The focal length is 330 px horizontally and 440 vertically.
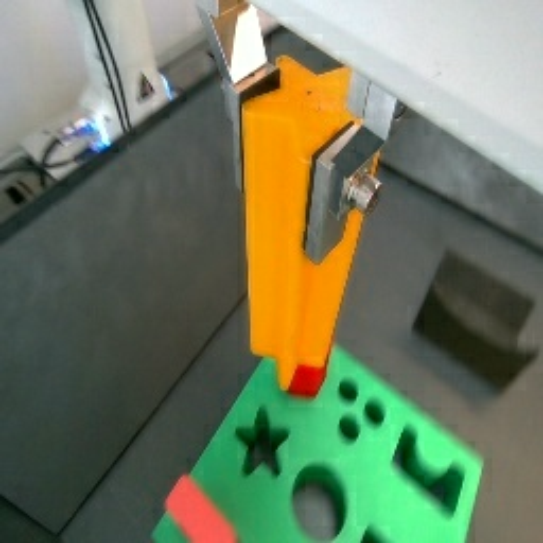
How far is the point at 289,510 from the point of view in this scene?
31.0 cm

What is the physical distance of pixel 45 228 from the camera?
1.136 feet

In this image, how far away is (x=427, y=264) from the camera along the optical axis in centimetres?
51.7

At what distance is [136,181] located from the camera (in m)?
0.40

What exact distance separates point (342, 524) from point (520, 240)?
46.3 centimetres

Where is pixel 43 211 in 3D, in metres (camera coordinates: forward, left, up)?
(0.346, 0.233, 0.050)

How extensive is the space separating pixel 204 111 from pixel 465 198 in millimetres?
446

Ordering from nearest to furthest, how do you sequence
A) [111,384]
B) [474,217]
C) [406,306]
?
1. [111,384]
2. [406,306]
3. [474,217]

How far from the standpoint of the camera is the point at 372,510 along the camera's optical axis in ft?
1.01

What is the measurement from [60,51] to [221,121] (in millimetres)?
554

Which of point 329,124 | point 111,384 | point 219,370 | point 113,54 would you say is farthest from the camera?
point 113,54

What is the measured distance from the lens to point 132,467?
1.235ft

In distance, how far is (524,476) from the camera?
0.37 meters

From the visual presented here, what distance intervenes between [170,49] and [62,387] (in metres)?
0.80

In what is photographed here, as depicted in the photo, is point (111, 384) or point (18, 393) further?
point (111, 384)

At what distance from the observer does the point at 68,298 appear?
355mm

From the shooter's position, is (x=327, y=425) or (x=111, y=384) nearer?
(x=327, y=425)

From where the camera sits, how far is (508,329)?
44.9cm

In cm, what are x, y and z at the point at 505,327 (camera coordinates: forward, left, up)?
(45.1, -33.0, -5.6)

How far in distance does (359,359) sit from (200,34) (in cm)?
86.2

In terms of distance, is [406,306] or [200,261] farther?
[406,306]

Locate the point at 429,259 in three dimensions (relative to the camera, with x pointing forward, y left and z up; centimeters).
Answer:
(52.1, -25.9, 1.6)

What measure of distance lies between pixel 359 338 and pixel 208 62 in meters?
0.70
